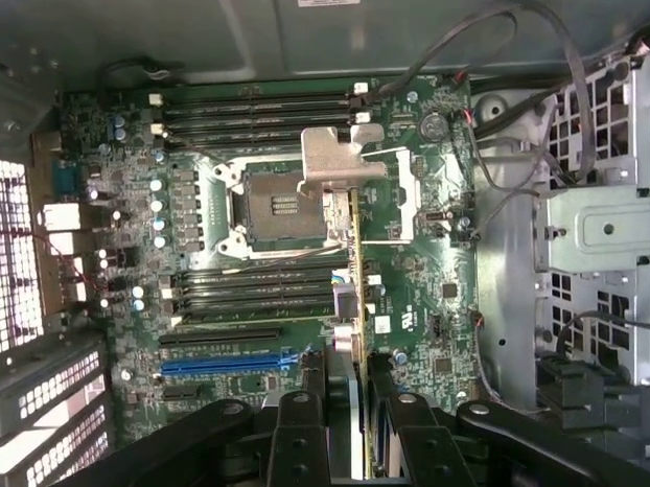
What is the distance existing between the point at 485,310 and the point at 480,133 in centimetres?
14.1

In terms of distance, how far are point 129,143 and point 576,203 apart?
298 mm

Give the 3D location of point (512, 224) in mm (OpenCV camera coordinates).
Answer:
(149, -15, 326)

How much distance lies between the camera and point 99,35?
8.59 inches

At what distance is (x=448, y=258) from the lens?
31.3cm

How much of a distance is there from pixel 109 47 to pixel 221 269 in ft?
0.515

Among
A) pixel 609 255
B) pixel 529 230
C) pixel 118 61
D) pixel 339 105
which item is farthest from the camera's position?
pixel 529 230

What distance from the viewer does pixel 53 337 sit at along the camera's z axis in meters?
0.276

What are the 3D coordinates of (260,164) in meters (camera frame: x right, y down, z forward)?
(-0.047, -0.058, 0.303)

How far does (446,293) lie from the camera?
313mm

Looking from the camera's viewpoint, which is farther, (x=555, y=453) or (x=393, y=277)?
(x=393, y=277)

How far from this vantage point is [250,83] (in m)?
0.299

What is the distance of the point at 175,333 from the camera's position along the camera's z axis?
0.309 metres

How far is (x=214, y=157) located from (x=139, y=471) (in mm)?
252

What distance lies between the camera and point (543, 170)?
0.319 m

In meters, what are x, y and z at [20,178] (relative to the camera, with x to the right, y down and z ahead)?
(-0.194, -0.041, 0.259)

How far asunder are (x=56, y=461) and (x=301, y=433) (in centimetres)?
23.9

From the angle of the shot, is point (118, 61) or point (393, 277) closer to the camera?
point (118, 61)

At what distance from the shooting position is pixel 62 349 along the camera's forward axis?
26.8 centimetres

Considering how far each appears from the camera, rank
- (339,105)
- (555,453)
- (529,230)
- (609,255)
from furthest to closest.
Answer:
(529,230), (339,105), (609,255), (555,453)

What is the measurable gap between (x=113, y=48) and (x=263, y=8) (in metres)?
0.099

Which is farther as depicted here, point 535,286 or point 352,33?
point 535,286

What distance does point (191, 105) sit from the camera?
11.67 inches
